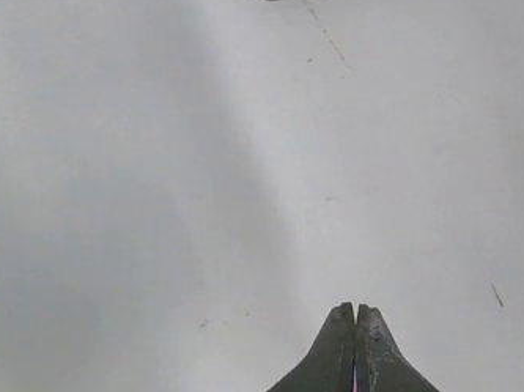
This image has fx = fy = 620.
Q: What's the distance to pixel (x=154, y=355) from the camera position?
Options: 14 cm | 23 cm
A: 23 cm
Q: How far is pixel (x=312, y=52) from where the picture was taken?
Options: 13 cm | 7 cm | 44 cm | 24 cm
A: 24 cm
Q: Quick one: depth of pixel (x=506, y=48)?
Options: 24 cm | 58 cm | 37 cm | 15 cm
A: 24 cm
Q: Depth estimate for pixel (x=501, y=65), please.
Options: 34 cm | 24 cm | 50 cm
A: 24 cm
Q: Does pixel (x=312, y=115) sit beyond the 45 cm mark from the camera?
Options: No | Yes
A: No
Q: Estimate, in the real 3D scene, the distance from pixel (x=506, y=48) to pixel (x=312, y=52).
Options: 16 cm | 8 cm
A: 8 cm
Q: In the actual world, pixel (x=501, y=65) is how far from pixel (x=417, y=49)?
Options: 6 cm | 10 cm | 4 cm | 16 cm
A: 4 cm
